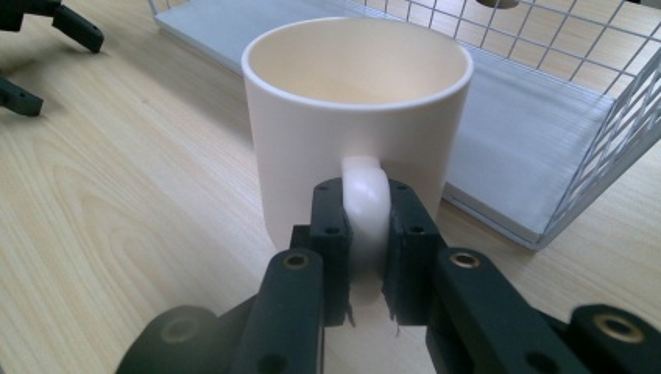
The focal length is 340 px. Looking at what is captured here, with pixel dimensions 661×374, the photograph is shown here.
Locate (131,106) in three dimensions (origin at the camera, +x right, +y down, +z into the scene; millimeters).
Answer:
(-165, -66, 280)

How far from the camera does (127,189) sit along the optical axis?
22.6 centimetres

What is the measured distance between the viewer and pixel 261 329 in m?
0.052

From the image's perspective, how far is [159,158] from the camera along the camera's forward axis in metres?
0.243

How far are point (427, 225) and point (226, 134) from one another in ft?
0.695

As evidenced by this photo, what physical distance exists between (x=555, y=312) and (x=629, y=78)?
250mm

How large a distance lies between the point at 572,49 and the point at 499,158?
20.7 centimetres

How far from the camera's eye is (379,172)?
0.301 ft

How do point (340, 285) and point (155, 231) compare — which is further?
point (155, 231)

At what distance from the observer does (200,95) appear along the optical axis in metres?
0.288

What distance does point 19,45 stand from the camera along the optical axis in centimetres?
34.0

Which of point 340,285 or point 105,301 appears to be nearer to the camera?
point 340,285

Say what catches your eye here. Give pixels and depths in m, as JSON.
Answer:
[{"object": "mug", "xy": [354, 117], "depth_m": 0.090}]

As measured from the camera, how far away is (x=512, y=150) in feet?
0.723

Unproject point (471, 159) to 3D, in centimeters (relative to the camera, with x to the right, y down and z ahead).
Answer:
(9.0, -1.7, 21.5)

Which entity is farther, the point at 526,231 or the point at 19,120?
the point at 19,120

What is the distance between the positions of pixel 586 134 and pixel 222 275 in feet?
0.832

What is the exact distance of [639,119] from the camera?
0.531 feet
